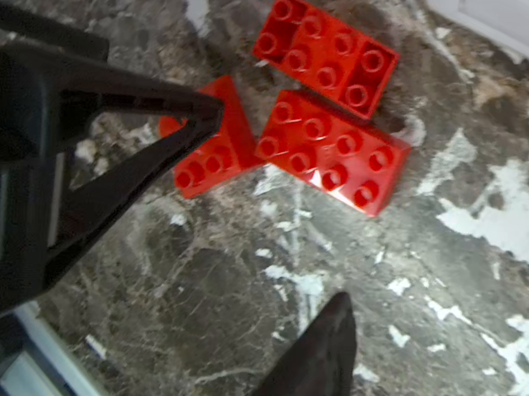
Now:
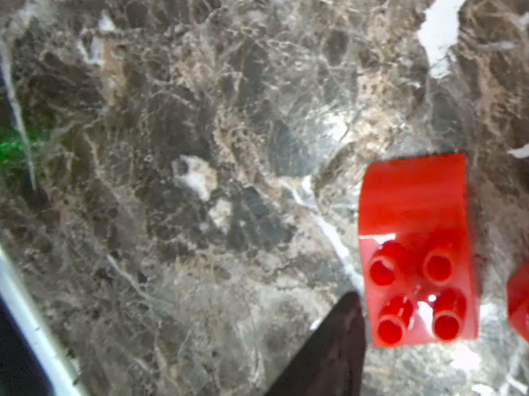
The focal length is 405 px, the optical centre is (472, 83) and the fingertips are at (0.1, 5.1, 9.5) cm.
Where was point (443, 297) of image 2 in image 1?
[216, 153]
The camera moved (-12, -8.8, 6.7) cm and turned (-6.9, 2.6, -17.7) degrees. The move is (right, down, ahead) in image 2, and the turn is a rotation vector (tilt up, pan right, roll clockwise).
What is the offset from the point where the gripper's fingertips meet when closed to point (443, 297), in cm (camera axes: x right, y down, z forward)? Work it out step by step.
Match in image 1: (216, 153)
Lens distortion: small
With the camera's turn undone = (216, 153) rotated by (6.9, -2.6, 17.7) degrees = (188, 20)
Shift in y = 20 - 297 = -277 px
Pixels from centre = 20 - 83 = -63 px
Depth = (focal length × move down - pixels from centre × move ahead) / shift = (405 × (-8.8) - (-63) × 6.7) / (-277) = (-3564 - (-422.1)) / (-277) = -3141.9 / (-277) = 11.3 cm
Right of the camera ≈ -0.8 cm
Down from the camera ≈ 5.6 cm
From the fingertips = (right, down, depth) - fingertips = (-0.8, 5.6, 11.3) - (0.1, 5.1, 9.5) = (-0.9, 0.5, 1.8) cm
Between the fingers? maybe
